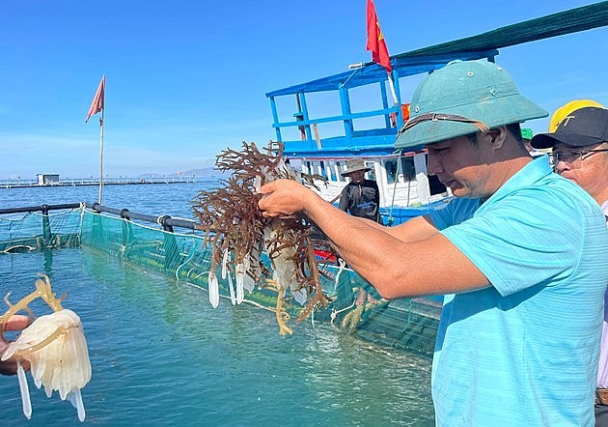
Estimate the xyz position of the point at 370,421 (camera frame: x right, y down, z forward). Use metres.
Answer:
(0.64, 2.01, 4.80)

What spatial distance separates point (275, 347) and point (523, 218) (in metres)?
5.63

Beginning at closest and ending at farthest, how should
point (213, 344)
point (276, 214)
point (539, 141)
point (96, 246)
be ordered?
point (276, 214) → point (539, 141) → point (213, 344) → point (96, 246)

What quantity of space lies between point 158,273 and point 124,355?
4.58m

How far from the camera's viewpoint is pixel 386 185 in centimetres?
1260

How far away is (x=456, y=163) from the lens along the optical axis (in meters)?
1.63

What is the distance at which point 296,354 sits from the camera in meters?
6.39

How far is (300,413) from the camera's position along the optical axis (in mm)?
4980

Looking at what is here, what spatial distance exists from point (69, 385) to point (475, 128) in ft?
8.06

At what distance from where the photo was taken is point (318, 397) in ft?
17.3

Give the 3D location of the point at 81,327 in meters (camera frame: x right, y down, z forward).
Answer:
(-1.26, 0.65, 2.82)

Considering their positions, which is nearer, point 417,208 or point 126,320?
point 126,320

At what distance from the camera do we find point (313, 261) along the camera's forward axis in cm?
239

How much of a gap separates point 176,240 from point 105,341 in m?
3.40

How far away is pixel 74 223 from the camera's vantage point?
52.7ft

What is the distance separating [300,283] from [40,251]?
1500 cm

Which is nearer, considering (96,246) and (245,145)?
(245,145)

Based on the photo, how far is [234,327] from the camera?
756 centimetres

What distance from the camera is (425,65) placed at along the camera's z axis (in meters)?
11.4

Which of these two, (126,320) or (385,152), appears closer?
(126,320)

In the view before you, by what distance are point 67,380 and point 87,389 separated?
3422 millimetres

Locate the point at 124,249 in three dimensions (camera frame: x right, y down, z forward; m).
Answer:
(-4.62, 0.93, 12.76)

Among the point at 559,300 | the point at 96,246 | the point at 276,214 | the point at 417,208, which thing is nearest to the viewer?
the point at 559,300
